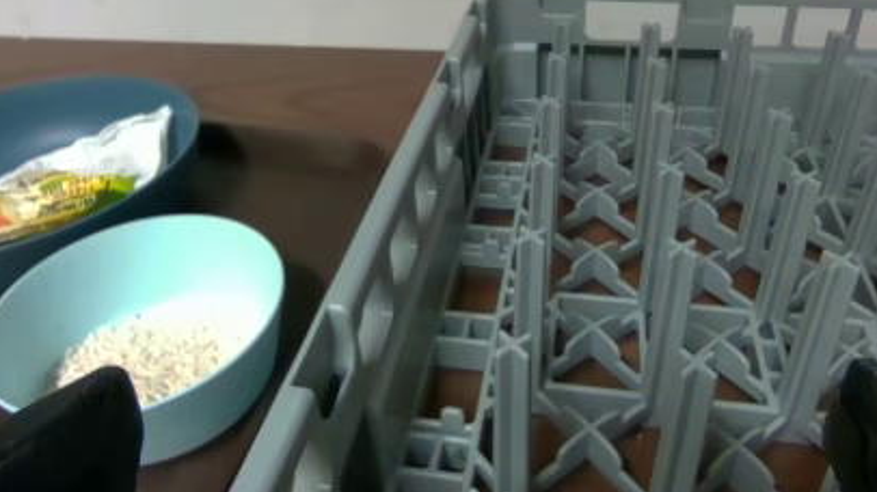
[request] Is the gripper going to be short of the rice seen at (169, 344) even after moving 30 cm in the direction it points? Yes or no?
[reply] no
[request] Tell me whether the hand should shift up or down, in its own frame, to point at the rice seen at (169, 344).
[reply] down
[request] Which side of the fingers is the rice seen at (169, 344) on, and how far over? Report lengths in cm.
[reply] 13.9 cm left
